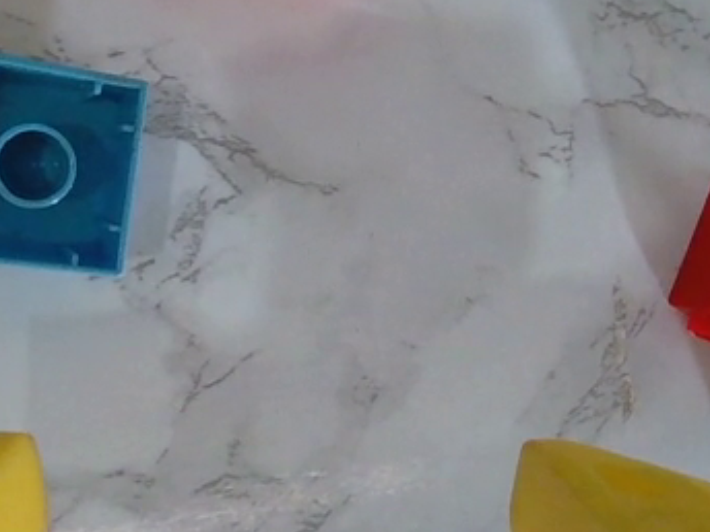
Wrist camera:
how far is it point <684, 219> to point <463, 316>
Give it in inches. Round it.
=> about 3 inches
Say which is more distant from the camera: point <104, 322> or point <684, 219>.
=> point <684, 219>
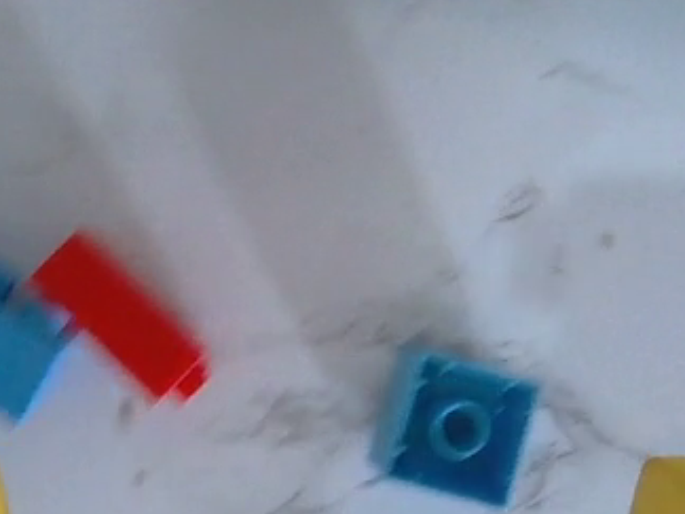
how far is it point <645, 206> to point <17, 400>
Give it in inches. Round it.
=> about 7 inches
Say which is more distant from the camera: point <151, 371> or point <288, 377>.
=> point <288, 377>
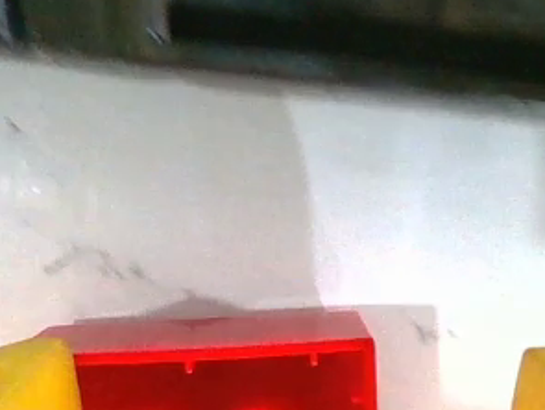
how far is it point <102, 231> to point <224, 119>
Give it in inches. Round it.
=> about 1 inch
